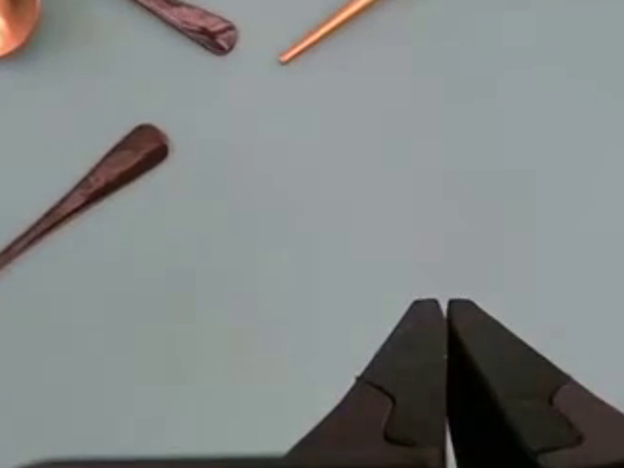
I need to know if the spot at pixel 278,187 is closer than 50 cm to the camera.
Yes
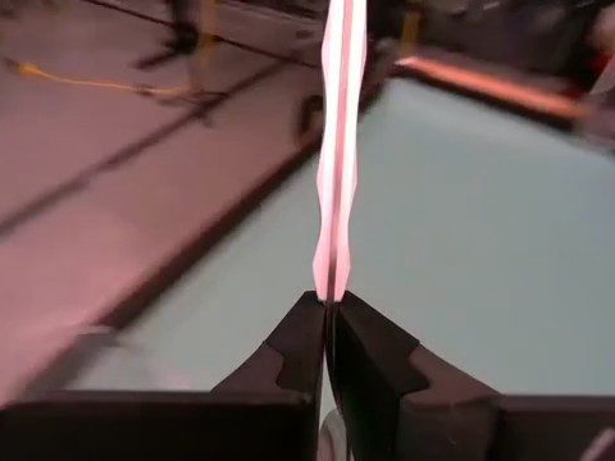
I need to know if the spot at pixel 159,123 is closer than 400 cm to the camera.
Yes
